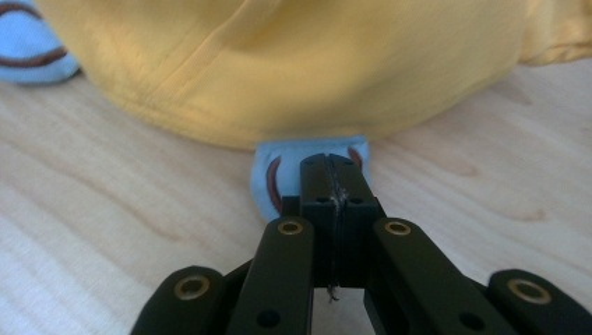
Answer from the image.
- Need depth of the spot at (279, 77) from the camera.
- The depth is 10.6 cm.
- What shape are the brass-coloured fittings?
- They are round, like small rings.
- What's the z-distance of the spot at (574, 249) from the camera?
- 12.8 cm, roughly.
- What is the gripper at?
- The gripper's jaws are closed at a light blue fabric tab with brown curved stripes.
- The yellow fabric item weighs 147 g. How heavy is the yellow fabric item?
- 147 g
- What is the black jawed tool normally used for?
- Grasping and holding objects
